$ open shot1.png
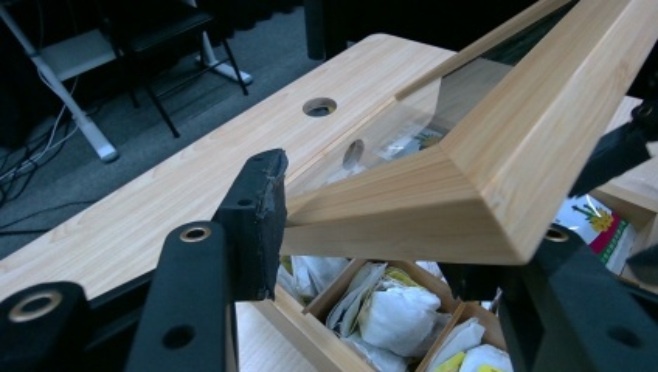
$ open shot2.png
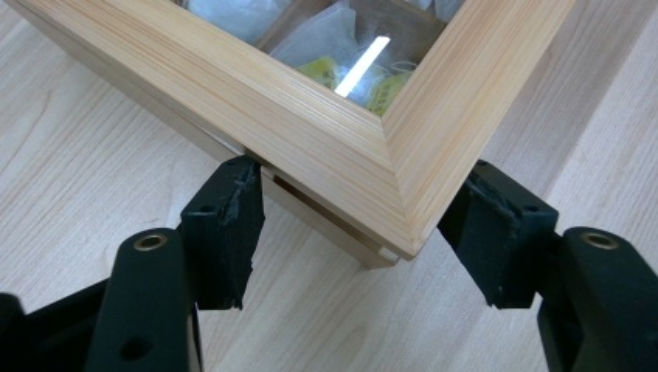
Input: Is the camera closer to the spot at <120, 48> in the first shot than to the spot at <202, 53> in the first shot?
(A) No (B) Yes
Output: B
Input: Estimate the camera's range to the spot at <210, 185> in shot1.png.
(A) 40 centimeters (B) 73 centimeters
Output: A
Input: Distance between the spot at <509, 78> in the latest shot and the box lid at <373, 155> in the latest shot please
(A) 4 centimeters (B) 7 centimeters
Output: A
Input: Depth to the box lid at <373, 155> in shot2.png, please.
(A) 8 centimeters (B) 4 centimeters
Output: A
